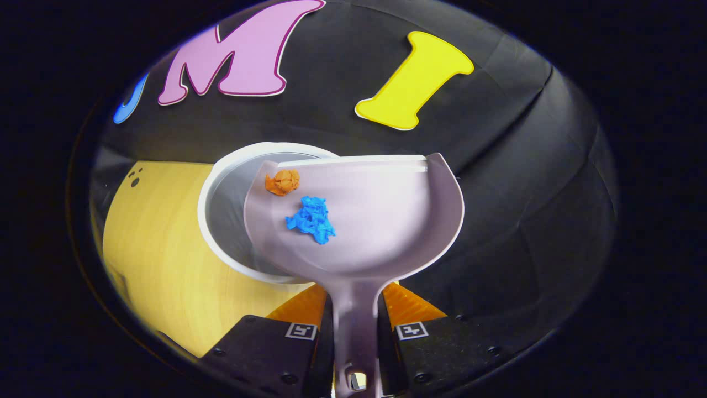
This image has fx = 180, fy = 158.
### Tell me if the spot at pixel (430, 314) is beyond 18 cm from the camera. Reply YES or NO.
NO.

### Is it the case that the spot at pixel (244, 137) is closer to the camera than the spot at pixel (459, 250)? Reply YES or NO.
YES.

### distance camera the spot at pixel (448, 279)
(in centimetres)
Approximately 67 cm.

